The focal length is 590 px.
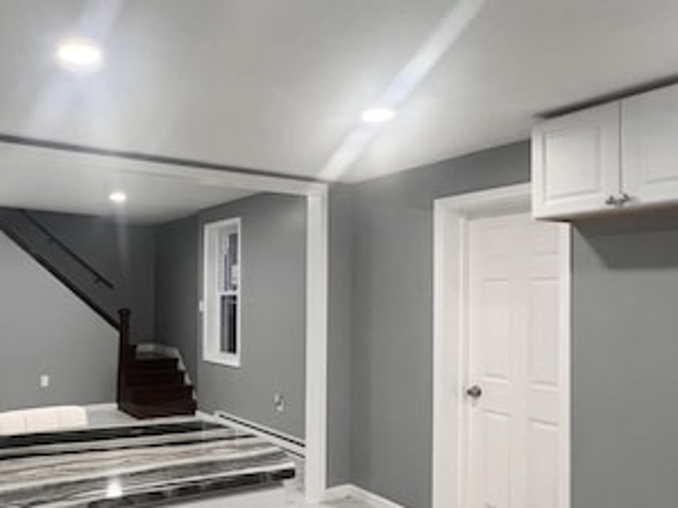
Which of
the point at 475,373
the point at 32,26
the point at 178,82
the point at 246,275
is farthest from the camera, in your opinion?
the point at 246,275

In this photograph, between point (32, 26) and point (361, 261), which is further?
point (361, 261)

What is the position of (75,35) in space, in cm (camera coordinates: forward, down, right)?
(195, -77, -93)

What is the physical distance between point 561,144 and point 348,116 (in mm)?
981

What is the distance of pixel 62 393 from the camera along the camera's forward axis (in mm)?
6442

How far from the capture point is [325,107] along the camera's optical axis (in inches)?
114

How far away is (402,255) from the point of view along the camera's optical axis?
13.8 ft

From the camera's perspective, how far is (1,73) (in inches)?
86.9

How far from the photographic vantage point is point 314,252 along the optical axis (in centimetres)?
443

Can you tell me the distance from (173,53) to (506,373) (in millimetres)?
2717

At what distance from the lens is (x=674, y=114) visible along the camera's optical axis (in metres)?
2.78

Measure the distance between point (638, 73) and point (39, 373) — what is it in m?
6.19

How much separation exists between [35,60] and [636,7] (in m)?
2.04

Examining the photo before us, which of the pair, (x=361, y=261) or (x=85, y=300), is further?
(x=85, y=300)

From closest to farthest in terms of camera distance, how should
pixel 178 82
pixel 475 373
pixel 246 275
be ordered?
pixel 178 82, pixel 475 373, pixel 246 275

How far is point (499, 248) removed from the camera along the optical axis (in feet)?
12.8

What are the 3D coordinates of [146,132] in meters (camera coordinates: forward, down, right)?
(3.13, -0.66, -1.08)

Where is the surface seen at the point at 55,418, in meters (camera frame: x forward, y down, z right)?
(2.30, 0.71, -1.22)

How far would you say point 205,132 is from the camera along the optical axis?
3.21 meters

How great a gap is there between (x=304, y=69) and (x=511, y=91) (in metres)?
0.96

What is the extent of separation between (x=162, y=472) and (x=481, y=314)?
2715mm

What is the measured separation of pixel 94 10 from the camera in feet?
5.88

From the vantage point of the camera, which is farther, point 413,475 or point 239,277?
point 239,277
